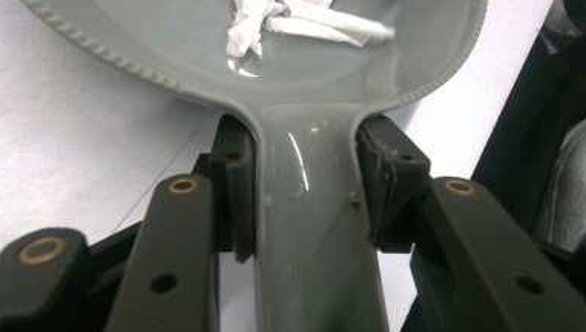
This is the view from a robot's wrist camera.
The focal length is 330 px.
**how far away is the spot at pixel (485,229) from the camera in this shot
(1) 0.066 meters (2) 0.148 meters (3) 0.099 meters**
1

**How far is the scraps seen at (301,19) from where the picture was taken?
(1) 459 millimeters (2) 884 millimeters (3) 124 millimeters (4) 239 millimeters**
3

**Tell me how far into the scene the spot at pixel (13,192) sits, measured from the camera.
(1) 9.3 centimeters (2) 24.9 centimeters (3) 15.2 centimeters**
1

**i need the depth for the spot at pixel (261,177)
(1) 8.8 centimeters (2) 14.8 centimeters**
1

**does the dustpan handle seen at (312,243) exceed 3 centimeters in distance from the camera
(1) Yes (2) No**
1

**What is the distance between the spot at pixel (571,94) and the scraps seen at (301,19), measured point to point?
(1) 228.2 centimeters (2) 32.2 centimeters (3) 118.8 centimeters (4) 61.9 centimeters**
2

